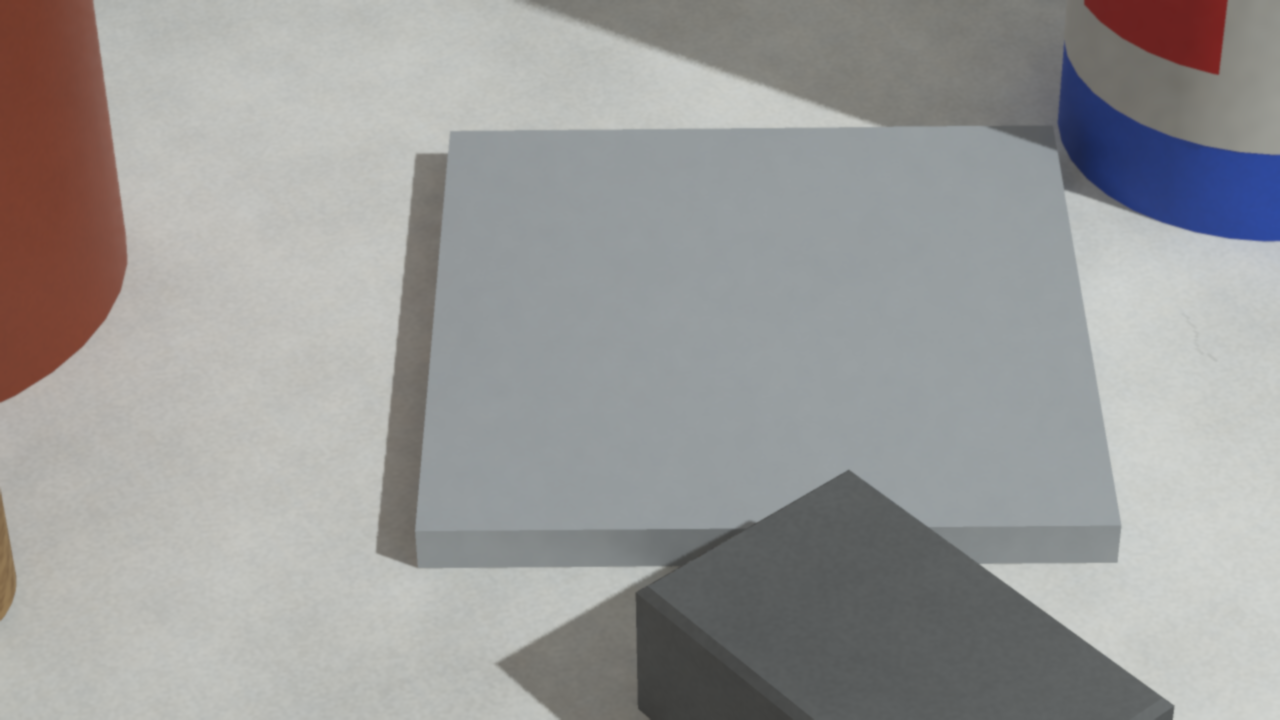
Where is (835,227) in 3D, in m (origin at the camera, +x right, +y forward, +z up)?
(0.027, 0.448, 0.018)

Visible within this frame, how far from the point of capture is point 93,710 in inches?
15.12

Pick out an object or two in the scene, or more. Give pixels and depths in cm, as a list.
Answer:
- tile (757,343): 42.8 cm

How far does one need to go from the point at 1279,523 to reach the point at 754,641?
83mm

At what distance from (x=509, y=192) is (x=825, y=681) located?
0.122 m

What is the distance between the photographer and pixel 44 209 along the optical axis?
0.421m

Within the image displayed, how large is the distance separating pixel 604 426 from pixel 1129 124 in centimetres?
9.3

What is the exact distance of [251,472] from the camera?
418 millimetres

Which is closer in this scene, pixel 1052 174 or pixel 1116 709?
pixel 1116 709

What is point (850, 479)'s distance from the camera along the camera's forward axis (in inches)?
15.09

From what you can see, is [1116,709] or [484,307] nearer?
[1116,709]

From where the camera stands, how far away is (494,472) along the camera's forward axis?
408 millimetres

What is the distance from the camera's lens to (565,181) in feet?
1.500

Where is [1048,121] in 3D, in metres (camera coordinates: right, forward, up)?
(0.061, 0.478, 0.035)

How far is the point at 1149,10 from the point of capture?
440 millimetres

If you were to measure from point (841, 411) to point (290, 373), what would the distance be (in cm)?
7.5

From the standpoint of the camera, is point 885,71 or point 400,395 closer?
point 400,395

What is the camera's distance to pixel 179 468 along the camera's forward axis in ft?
1.374
